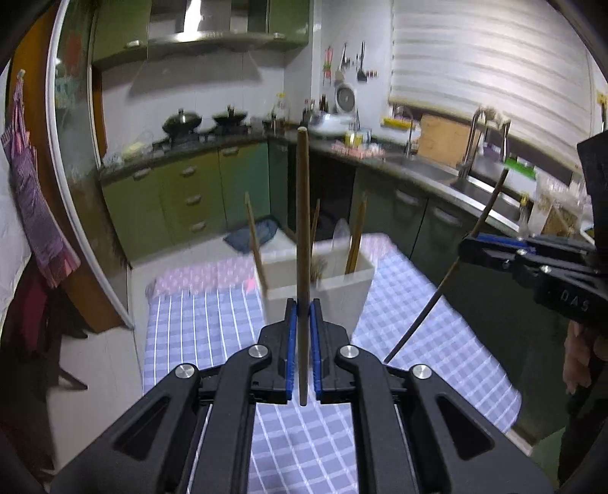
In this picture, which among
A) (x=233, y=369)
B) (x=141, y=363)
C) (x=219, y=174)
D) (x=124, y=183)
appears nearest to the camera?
(x=233, y=369)

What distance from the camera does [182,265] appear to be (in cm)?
159.5

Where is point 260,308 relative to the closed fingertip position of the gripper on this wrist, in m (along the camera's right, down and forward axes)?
(-0.076, 0.076, 0.292)

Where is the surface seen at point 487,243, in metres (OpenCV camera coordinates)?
(0.128, -0.004, 0.123)

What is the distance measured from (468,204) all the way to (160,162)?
1.70 m

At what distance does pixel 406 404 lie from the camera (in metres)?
0.06

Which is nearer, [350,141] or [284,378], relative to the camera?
[284,378]

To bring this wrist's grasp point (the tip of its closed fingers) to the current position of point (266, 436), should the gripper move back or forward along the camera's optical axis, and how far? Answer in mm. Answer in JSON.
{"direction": "forward", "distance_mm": 104}

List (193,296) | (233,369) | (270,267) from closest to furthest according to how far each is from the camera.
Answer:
(233,369), (270,267), (193,296)

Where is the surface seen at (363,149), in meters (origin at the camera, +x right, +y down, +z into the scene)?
(0.326, -0.524, 1.129)

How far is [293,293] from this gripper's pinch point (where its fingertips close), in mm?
117

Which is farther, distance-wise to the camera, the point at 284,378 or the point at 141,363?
the point at 141,363

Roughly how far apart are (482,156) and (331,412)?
1.40 meters

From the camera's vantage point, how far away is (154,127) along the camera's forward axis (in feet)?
4.84

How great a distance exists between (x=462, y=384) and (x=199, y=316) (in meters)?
0.49

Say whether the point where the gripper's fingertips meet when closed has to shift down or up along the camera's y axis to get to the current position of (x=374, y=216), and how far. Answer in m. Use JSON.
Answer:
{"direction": "up", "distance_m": 0.191}

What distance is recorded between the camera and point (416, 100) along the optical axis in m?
1.18

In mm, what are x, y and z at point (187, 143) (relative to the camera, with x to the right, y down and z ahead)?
(-827, -760, 1424)

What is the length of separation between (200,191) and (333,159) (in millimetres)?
983

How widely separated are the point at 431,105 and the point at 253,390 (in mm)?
1637

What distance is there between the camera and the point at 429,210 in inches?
31.96

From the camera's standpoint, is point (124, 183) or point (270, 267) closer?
point (270, 267)

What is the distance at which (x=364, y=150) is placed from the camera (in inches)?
44.80

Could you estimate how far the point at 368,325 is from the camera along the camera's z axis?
394mm

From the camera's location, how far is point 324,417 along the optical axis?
0.858 feet

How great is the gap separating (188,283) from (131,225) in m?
1.33

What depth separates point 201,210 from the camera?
1.65 m
